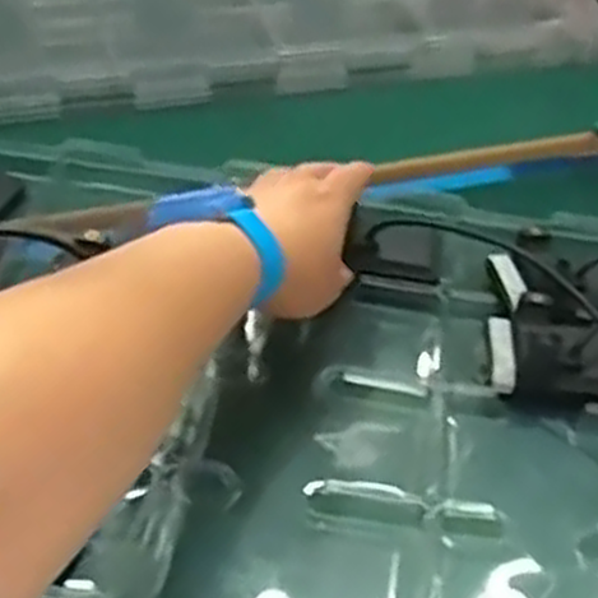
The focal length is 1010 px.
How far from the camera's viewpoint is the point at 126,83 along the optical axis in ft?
2.142

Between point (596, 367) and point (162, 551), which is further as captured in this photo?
point (596, 367)

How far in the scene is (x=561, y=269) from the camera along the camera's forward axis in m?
0.538

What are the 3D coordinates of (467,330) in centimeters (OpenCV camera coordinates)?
(8.8, 1.7, 53.1)

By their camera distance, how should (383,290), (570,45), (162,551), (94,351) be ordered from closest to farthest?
1. (94,351)
2. (162,551)
3. (383,290)
4. (570,45)

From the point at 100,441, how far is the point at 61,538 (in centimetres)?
3.0

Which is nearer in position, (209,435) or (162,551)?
(162,551)

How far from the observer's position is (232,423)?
0.500 m

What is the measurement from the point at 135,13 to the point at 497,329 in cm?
37.6

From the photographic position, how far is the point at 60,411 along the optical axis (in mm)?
295

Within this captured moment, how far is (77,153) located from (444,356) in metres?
0.244

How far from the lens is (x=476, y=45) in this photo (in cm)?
71.2

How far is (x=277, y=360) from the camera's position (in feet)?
1.753

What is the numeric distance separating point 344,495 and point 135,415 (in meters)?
0.147

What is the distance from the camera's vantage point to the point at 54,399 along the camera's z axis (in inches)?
11.57

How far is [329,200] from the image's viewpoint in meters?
0.484

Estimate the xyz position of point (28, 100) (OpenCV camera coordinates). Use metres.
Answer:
(-0.173, -0.127, 0.645)

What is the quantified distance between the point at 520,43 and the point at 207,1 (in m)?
0.235

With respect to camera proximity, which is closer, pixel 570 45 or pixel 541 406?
pixel 541 406

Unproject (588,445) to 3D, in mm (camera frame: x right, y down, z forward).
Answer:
(141, 71, 494)

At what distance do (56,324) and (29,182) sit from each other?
30.9 cm

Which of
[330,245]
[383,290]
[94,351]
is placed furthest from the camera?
[383,290]

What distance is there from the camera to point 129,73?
65.7 centimetres
